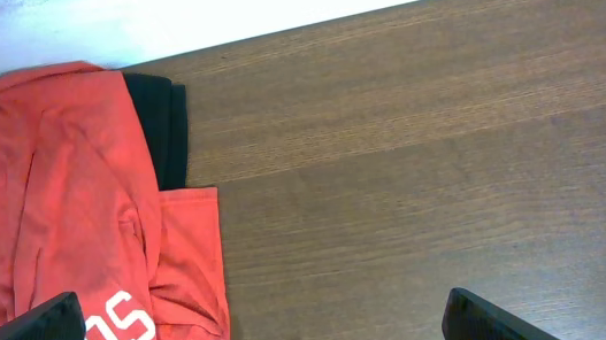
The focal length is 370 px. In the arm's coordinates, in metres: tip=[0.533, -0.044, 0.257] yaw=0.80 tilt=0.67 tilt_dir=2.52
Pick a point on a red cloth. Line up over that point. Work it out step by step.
Red cloth: at (27, 176)
Going straight down, the gripper lands at: (298, 272)
Gap right in the image ≈ -0.268 m
Gap up in the image ≈ 0.091 m
Image right, in the arm's axes = (cos(yaw), sin(yaw)) = (cos(0.80), sin(0.80)) = (0.697, 0.717)
Image up, in the arm's axes = (-sin(yaw), cos(yaw)) = (-0.717, 0.697)
Move = gap right × image right + gap up × image up = -0.268 × (0.697, 0.717) + 0.091 × (-0.717, 0.697) = (-0.252, -0.129) m
New position = tip + move = (0.533, -0.044) + (-0.252, -0.129) = (0.281, -0.173) m
Length of the move = √((-0.252)² + (-0.129)²) = 0.283 m
Already lined up (within 0.02 m)? 0.283 ≥ 0.02, so no
